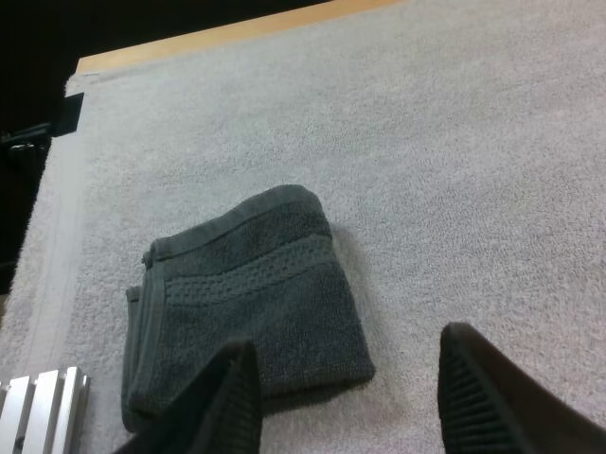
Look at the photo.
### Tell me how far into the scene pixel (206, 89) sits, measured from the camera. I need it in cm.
61.1 cm

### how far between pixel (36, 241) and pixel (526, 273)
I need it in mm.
384 mm

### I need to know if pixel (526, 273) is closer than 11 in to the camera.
no

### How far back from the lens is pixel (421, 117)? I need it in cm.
50.3 cm

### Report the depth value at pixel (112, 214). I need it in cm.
49.5 cm

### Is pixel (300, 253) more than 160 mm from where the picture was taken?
yes

